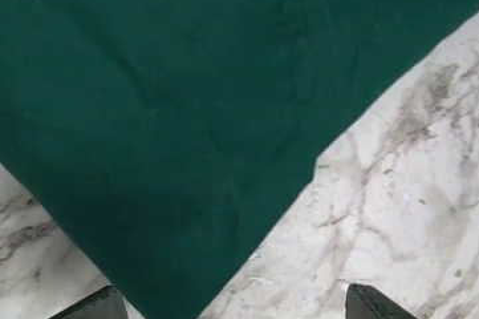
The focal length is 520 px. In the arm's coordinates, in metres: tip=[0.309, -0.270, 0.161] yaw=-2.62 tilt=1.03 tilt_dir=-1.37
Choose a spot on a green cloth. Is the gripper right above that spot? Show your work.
Green cloth: pixel (158, 65)
Where the gripper would land: (142, 288)
Gap right in the image ~ 0.003 m
Gap up in the image ~ 0.100 m
Image right, in the arm's axes = (cos(yaw), sin(yaw)) = (cos(-2.62), sin(-2.62)) = (-0.867, -0.498)
Image up, in the arm's axes = (-sin(yaw), cos(yaw)) = (0.498, -0.867)
Move = gap right * image right + gap up * image up = 0.003 * (-0.867, -0.498) + 0.100 * (0.498, -0.867) = (0.047, -0.088) m
Target = tip + move = (0.309, -0.270) + (0.047, -0.088) = (0.356, -0.358) m
Length of the move = sqrt(0.047**2 + (-0.088)**2) = 0.100 m
Lined up (within 0.02 m)? 0.100 >= 0.02, so no
